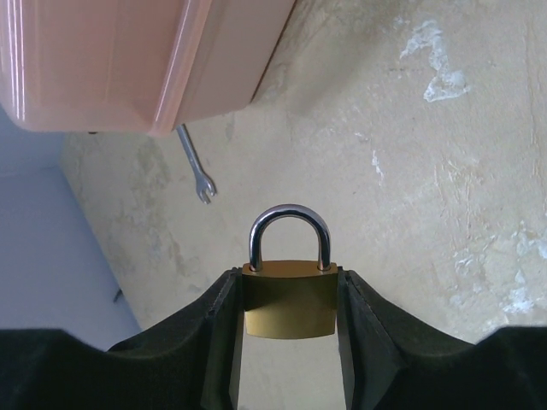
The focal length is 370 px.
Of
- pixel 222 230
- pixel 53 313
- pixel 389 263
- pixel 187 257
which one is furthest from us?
pixel 53 313

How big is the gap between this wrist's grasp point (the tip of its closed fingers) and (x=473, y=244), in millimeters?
187

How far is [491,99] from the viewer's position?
0.238 metres

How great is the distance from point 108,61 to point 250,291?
0.645 feet

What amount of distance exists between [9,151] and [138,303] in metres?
0.404

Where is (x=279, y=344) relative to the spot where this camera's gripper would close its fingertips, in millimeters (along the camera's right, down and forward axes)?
(1, 149, 320)

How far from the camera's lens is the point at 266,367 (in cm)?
50.1

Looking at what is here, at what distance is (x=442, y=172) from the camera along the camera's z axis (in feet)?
0.894

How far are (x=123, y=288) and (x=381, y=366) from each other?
0.804 meters

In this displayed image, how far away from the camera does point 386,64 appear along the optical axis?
0.925 feet

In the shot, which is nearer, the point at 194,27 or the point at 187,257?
the point at 194,27

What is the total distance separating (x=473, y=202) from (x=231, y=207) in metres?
0.284

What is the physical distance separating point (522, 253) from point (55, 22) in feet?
1.076

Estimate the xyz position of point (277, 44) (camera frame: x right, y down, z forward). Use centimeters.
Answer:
(0.4, -15.1, 35.2)

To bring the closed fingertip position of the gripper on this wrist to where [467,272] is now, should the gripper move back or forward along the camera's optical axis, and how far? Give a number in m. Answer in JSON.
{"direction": "forward", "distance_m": 0.130}

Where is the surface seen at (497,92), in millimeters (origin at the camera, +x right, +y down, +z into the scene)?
(147, -74, 234)

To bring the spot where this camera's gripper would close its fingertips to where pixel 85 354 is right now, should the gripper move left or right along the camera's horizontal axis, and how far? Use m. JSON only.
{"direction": "left", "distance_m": 0.029}

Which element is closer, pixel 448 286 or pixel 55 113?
pixel 55 113

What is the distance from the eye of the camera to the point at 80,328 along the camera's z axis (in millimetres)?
763

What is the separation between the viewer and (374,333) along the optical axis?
0.087 metres

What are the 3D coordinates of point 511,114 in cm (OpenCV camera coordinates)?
(15.6, -5.9, 23.2)

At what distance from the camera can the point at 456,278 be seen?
28.4 centimetres

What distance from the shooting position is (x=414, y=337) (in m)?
0.077

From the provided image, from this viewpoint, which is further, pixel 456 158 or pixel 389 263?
pixel 389 263

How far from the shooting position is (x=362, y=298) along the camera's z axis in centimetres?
10.8

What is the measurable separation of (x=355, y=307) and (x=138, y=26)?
0.749 feet

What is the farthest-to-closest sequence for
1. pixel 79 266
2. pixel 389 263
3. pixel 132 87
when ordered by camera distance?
pixel 79 266, pixel 389 263, pixel 132 87
